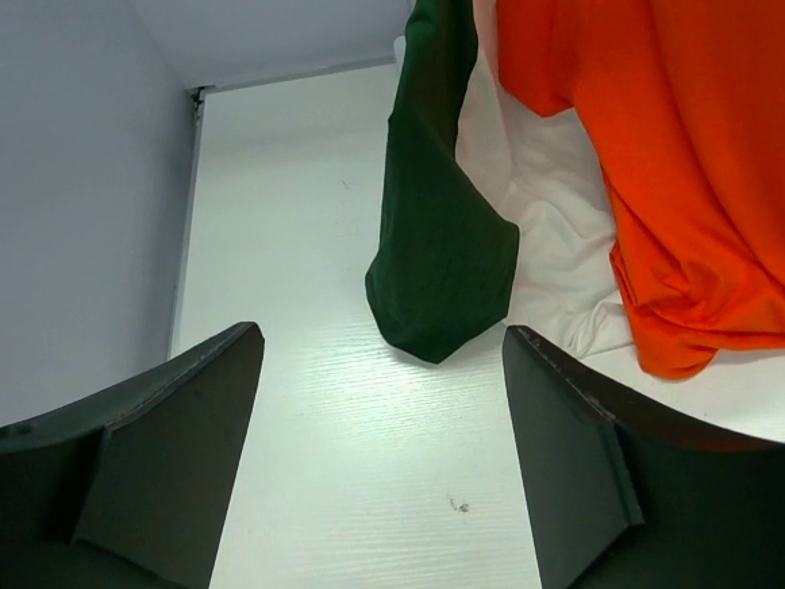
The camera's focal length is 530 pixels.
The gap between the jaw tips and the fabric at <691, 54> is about 39.2 cm.
